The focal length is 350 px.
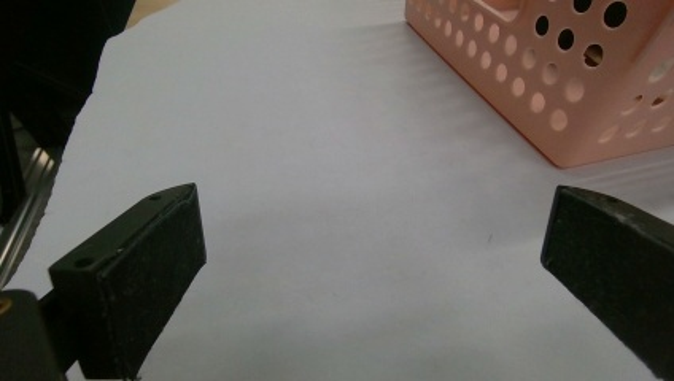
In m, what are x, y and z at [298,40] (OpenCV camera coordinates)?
(-0.031, -0.120, 0.275)

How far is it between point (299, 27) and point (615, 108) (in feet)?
0.765

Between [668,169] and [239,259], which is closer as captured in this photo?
[239,259]

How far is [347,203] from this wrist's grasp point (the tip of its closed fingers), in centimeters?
5.0

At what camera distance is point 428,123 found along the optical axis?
0.204 metres

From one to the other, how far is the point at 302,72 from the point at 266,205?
0.402 feet

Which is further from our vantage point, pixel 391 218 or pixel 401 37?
pixel 401 37

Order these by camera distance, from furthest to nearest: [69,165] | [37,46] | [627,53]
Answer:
[37,46]
[69,165]
[627,53]

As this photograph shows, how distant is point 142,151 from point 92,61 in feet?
4.238

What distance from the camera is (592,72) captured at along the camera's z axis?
151 mm

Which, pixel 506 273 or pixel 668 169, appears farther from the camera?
pixel 668 169

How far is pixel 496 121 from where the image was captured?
207 millimetres

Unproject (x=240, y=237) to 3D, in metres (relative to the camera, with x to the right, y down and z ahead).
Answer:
(-0.041, 0.020, 0.147)

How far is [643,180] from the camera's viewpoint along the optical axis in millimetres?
173

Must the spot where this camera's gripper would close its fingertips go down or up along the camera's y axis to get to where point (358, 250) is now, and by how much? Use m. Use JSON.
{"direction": "down", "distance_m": 0.023}

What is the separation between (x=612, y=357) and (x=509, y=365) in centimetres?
3.6

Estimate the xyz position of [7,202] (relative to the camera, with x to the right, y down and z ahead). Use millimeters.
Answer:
(-1023, 36, 1063)

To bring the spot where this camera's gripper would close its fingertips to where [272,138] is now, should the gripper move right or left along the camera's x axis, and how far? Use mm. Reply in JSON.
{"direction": "left", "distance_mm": 46}

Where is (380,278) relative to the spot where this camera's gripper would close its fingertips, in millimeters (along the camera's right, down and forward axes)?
(7, 33, 24)

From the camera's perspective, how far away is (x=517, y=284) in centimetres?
13.4

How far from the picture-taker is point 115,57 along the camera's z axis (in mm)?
251

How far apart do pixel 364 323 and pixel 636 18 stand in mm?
153

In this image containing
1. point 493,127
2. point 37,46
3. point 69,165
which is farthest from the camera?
point 37,46

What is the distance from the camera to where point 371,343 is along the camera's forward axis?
11.9 cm

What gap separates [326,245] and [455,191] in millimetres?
69

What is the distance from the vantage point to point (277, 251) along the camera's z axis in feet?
0.469

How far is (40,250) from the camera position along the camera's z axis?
137mm
